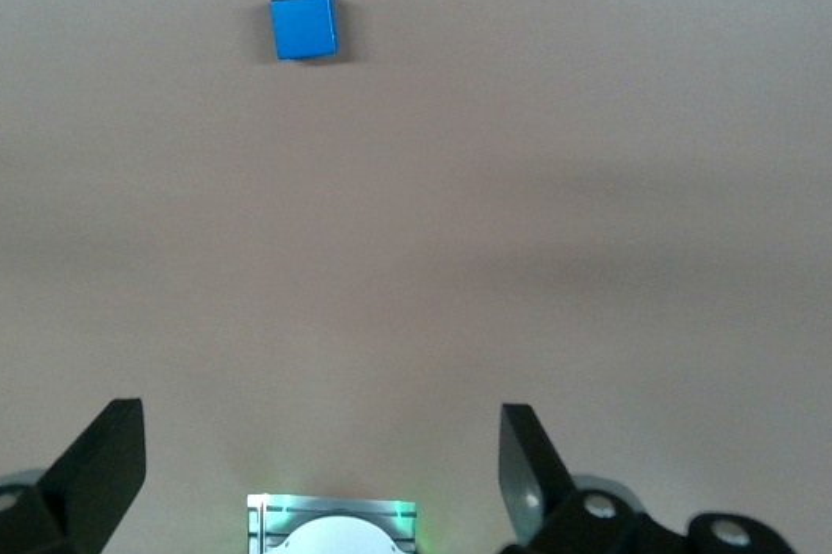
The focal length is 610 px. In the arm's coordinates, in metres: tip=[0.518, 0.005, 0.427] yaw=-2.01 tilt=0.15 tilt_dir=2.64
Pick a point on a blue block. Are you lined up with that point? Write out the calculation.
Blue block: pixel (304, 21)
Where the gripper would land: (356, 142)
Offset right in the image ≈ -0.041 m
Offset up in the image ≈ 0.111 m
Image right, in the arm's axes = (cos(yaw), sin(yaw)) = (cos(-2.01), sin(-2.01)) = (-0.425, -0.905)
Image up, in the arm's axes = (-sin(yaw), cos(yaw)) = (0.905, -0.425)
Move = offset right × image right + offset up × image up = -0.041 × (-0.425, -0.905) + 0.111 × (0.905, -0.425) = (0.118, -0.010) m
Target = tip + move = (0.518, 0.005) + (0.118, -0.010) = (0.636, -0.005) m
Distance to move = √(0.118² + (-0.010)²) = 0.118 m
Lined up (within 0.02 m)? 0.118 ≥ 0.02, so no
